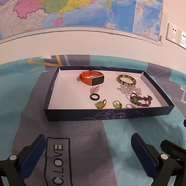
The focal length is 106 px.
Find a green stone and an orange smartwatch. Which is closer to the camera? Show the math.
Green stone: at (135, 100), depth ~ 24.1 cm
Orange smartwatch: at (91, 78), depth ~ 26.6 cm
Compare the depths: 24.1 < 26.6
Closer: green stone
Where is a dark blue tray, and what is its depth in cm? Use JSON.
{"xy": [109, 114], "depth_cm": 19.3}
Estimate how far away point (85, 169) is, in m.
0.133
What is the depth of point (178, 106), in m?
0.247
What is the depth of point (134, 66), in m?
0.384
